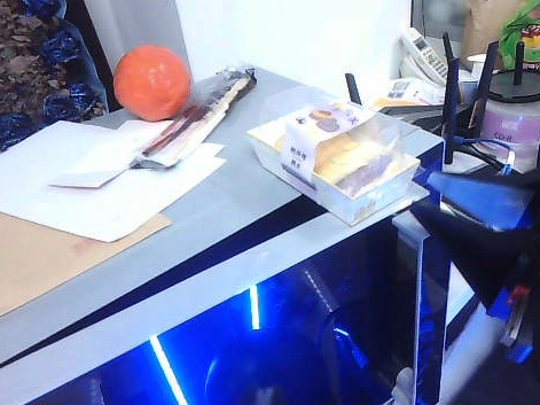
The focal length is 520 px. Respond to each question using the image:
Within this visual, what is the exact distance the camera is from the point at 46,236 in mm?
418

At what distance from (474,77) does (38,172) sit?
2.714 feet

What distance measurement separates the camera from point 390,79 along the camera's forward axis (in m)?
1.21

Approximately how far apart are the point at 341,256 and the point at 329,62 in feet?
2.36

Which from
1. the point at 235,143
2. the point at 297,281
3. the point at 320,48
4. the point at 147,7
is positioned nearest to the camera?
the point at 297,281

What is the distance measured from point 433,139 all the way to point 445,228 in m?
0.17

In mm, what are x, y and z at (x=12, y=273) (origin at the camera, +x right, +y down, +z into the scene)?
(-180, 50, 387)

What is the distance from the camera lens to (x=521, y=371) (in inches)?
32.62

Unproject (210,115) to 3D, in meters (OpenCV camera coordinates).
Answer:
(-0.062, -0.091, 0.548)

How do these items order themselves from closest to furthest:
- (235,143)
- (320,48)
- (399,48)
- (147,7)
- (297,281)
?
(297,281)
(235,143)
(147,7)
(320,48)
(399,48)

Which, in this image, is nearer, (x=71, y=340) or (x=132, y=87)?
(x=71, y=340)

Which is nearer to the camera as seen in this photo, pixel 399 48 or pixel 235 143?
pixel 235 143

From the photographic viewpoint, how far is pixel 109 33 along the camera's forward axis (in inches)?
35.45

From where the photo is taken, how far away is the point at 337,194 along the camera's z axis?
38.1 cm

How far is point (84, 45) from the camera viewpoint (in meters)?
0.73

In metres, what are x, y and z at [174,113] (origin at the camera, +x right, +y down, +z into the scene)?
(-0.101, -0.095, 0.562)

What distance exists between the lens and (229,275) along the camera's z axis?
361mm

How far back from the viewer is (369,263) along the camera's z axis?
0.41 m

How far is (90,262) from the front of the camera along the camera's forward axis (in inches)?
15.25

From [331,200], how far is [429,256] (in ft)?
0.28

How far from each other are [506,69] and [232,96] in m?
0.67

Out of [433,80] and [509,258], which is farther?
[433,80]

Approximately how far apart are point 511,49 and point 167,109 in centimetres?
75.4
